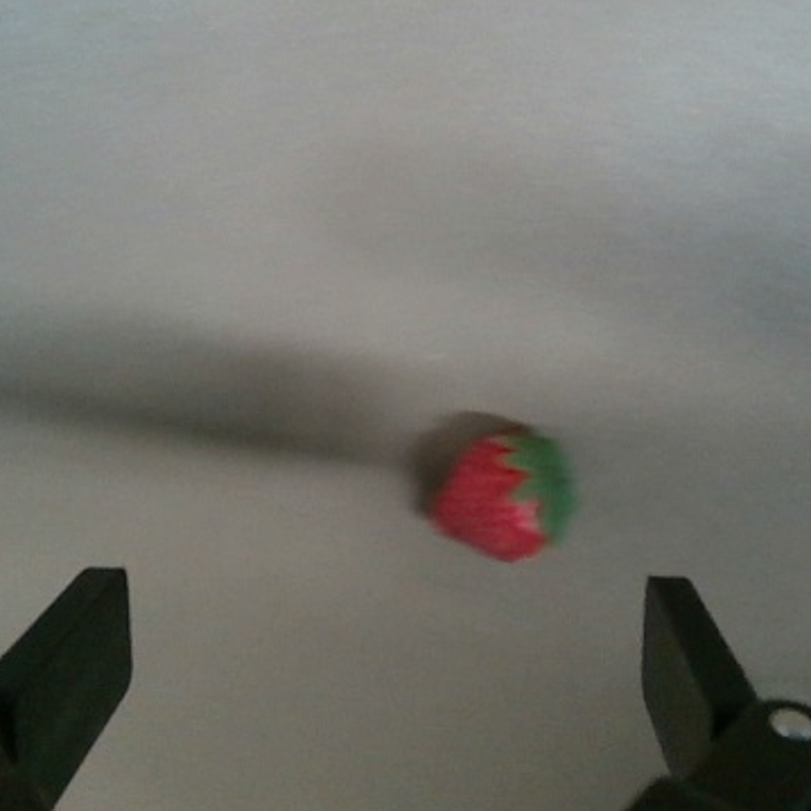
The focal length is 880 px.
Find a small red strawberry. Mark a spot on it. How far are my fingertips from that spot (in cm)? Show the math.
Where the fingertips would meet: at (388, 625), depth ~ 16.4 cm
Small red strawberry: at (504, 500), depth ~ 21.2 cm
Ahead = object depth - fingertip depth = 21.2 - 16.4 = 4.8 cm
Right of the fingertips ~ 2.5 cm
Down from the fingertips ~ -1.2 cm
Total distance = sqrt(ahead**2 + right**2 + down**2) = sqrt(4.8**2 + 2.5**2 + (-1.2)**2) = 5.5 cm
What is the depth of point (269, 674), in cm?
24.0
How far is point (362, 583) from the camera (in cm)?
23.6
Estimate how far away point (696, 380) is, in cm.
23.0
